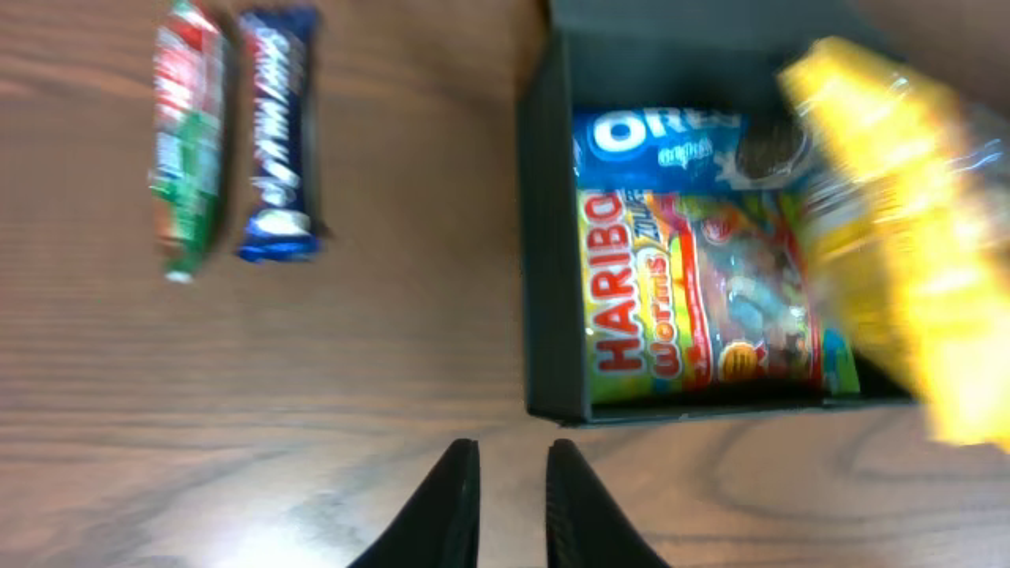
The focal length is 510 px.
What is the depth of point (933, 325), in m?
0.156
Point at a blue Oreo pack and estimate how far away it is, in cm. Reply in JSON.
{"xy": [682, 150], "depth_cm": 27.2}
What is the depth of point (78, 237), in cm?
24.6
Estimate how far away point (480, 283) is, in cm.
28.5
